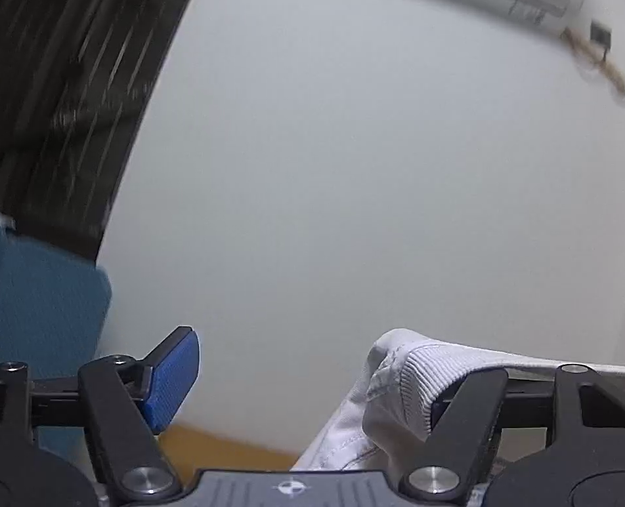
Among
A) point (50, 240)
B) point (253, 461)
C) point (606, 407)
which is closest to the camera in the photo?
point (606, 407)

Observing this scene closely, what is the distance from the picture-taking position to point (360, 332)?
49.84 inches

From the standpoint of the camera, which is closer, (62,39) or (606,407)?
(606,407)

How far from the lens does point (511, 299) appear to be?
1266 mm

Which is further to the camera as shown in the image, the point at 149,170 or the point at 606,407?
the point at 149,170

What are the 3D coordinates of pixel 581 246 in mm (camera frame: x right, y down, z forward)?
(782, -7, 1269)

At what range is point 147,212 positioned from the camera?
1.285 m

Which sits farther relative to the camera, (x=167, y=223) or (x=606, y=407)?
(x=167, y=223)

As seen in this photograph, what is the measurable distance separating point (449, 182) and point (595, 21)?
834 mm

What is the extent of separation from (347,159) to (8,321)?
0.997 meters

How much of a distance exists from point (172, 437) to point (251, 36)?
3.694 ft

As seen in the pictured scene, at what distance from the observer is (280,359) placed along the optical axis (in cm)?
126.0

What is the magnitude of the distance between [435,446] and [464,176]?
1299 millimetres

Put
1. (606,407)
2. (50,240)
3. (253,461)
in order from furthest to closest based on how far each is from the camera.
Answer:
(50,240) → (253,461) → (606,407)

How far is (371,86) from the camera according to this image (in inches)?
51.11

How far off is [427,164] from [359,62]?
1.136 feet

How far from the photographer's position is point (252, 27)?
1310 millimetres

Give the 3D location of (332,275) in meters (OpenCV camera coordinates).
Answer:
(0.052, 0.058, 1.274)

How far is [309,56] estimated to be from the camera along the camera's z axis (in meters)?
1.304

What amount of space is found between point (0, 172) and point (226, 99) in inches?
31.62

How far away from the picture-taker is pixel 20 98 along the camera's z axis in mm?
1365

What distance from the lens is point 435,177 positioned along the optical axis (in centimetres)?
128.5

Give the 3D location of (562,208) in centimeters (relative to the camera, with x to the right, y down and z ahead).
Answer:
(72.2, -11.6, 127.5)
